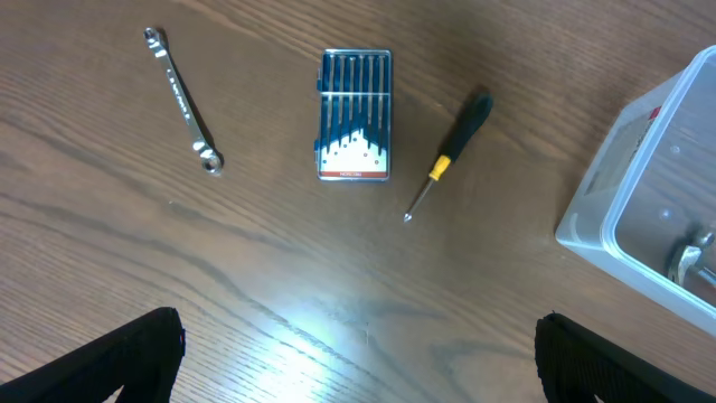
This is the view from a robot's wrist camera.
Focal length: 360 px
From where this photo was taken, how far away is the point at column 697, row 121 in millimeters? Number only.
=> 363
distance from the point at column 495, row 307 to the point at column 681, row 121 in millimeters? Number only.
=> 268
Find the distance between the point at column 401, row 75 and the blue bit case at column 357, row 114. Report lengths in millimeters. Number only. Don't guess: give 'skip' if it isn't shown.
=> 63
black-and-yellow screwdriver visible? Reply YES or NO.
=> YES.
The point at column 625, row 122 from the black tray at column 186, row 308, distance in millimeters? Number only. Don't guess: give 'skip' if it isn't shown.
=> skip
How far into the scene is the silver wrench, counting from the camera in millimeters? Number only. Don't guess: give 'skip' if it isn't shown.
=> 369
